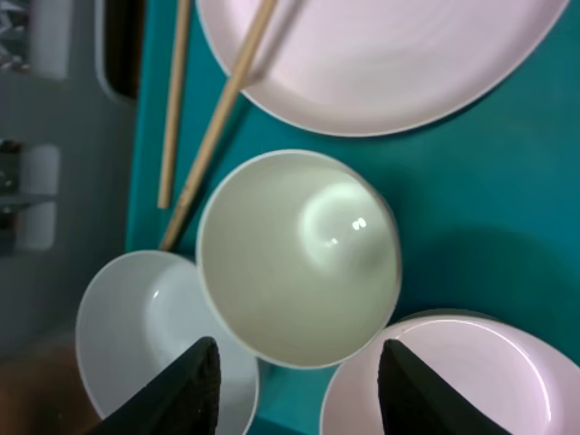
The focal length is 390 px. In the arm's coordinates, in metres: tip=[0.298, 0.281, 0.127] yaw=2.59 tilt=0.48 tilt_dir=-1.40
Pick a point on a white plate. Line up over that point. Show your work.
White plate: at (371, 65)
Spot straight below the gripper: (370, 268)
Offset right in the image ~ -0.003 m
Offset up in the image ~ 0.104 m
Image right, in the arm's axes = (cos(yaw), sin(yaw)) = (cos(2.59), sin(2.59)) = (-0.852, 0.524)
Image up, in the arm's axes = (-sin(yaw), cos(yaw)) = (-0.524, -0.852)
Move = offset right * image right + offset up * image up = -0.003 * (-0.852, 0.524) + 0.104 * (-0.524, -0.852) = (-0.052, -0.090) m
Target = tip + move = (0.298, 0.281) + (-0.052, -0.090) = (0.246, 0.191) m
Distance to move = sqrt((-0.052)**2 + (-0.090)**2) = 0.104 m
Lined up to begin with (within 0.02 m)? 0.104 >= 0.02, so no
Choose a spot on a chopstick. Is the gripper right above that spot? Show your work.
Chopstick: at (232, 88)
Spot straight below the gripper: (370, 268)
Offset right in the image ~ -0.071 m
Offset up in the image ~ 0.093 m
Image right, in the arm's axes = (cos(yaw), sin(yaw)) = (cos(2.59), sin(2.59)) = (-0.852, 0.524)
Image up, in the arm's axes = (-sin(yaw), cos(yaw)) = (-0.524, -0.852)
Move = offset right * image right + offset up * image up = -0.071 * (-0.852, 0.524) + 0.093 * (-0.524, -0.852) = (0.012, -0.116) m
Target = tip + move = (0.298, 0.281) + (0.012, -0.116) = (0.310, 0.165) m
Distance to move = sqrt(0.012**2 + (-0.116)**2) = 0.117 m
Lined up (within 0.02 m)? 0.117 >= 0.02, so no
